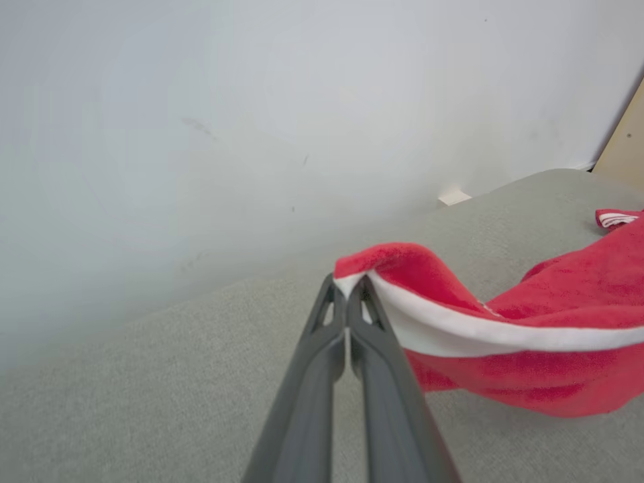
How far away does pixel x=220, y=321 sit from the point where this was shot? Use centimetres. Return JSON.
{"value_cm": 29.4}
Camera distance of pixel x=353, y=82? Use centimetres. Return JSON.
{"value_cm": 41.2}
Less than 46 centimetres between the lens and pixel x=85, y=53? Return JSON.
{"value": true}
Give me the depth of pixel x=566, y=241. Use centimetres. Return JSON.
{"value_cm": 36.5}
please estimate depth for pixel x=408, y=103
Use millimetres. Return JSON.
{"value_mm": 472}
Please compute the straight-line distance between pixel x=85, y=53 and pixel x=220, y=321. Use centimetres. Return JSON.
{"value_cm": 26.6}
